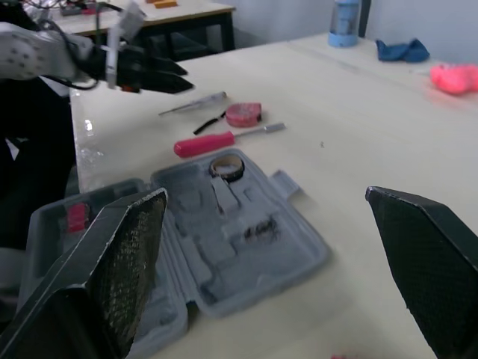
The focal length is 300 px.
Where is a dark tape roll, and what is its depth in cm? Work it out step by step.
Pixel: (229, 161)
Opposite edges: (209, 168), (244, 168)
Span in the image = 244 - 209 = 35 px
Actual span ≈ 4.3 cm
Distance from the camera = focal length * actual span / span in the image = 300 * 4.3 / 35 = 36.9 cm
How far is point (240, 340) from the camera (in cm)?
20.9
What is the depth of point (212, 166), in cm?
36.4
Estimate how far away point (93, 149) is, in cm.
43.8
